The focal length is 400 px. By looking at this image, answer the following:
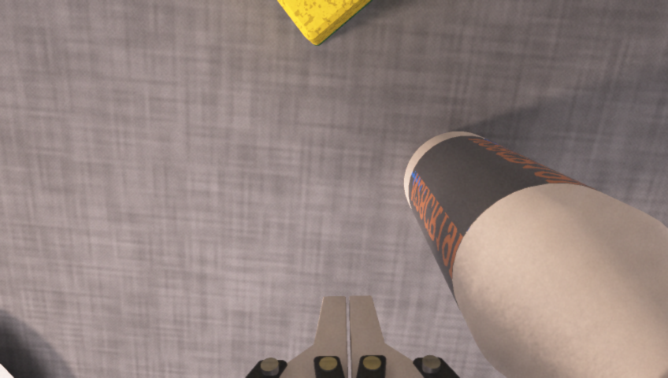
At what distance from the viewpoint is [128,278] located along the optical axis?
0.224m

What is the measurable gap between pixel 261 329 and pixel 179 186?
9.5 cm

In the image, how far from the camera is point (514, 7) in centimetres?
17.9

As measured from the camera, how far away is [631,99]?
189 millimetres

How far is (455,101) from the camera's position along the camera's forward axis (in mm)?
192

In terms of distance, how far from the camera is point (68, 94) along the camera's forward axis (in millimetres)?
196

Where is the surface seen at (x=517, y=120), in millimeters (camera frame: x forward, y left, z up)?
(193, -90, 34)

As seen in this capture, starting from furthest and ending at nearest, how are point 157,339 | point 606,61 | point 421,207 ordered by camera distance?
1. point 157,339
2. point 606,61
3. point 421,207

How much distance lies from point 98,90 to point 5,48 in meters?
0.047

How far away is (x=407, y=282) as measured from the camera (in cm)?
21.9

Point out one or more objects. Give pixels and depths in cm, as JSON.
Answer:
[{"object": "bottle", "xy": [542, 262], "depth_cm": 8.1}]

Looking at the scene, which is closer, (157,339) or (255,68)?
(255,68)

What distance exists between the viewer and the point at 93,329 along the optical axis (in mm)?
234

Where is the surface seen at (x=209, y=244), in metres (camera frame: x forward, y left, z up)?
(0.217, 0.068, -0.030)

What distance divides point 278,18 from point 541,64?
125mm

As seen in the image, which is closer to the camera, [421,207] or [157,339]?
[421,207]

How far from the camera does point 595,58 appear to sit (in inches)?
7.25

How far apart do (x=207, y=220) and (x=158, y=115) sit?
0.194 ft
